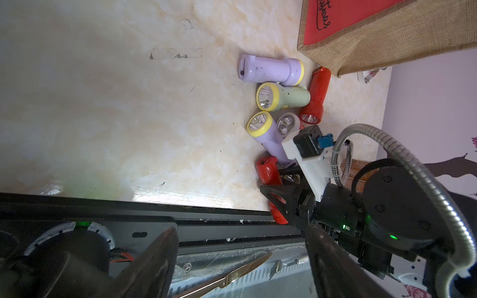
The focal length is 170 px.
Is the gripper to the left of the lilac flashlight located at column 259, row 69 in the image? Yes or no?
Yes
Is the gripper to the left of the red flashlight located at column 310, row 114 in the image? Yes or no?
Yes
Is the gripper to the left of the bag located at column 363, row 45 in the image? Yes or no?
Yes
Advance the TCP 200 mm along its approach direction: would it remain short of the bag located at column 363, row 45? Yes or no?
Yes
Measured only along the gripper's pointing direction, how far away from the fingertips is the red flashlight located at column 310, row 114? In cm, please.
27.0 cm
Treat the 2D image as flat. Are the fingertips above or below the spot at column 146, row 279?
Above
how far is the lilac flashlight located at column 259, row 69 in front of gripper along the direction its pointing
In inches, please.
8.4 in
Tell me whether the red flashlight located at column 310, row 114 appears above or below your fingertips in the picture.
Above
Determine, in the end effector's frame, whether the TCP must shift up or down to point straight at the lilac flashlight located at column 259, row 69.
Up
